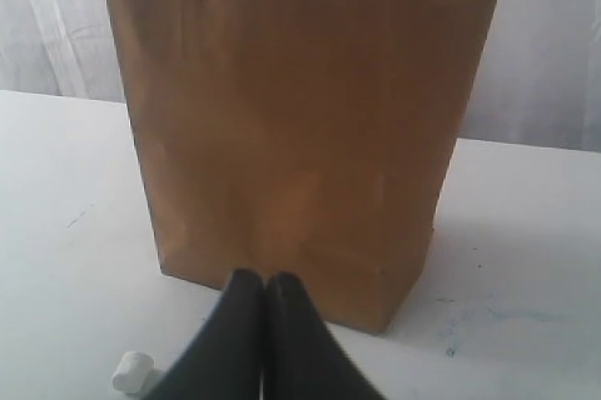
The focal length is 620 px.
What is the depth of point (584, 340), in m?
0.450
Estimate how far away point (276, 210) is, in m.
0.465
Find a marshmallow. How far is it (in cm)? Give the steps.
Pixel: (129, 379)
Edges: (122, 391), (141, 352)
Apparent size = sqrt((141 - 122)^2 + (391 - 352)^2) = 43 px
Physical size ≈ 3.1 cm
Distance from the camera = focal length * physical size / apparent size = 620 * 3.1 / 43 = 44.7 cm
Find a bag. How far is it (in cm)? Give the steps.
Pixel: (298, 98)
Edges: (119, 58), (451, 149)
Apparent size = sqrt((451 - 119)^2 + (149 - 58)^2) = 344 px
Physical size ≈ 24.9 cm
Distance from the camera = focal length * physical size / apparent size = 620 * 24.9 / 344 = 44.9 cm
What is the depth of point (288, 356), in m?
0.086
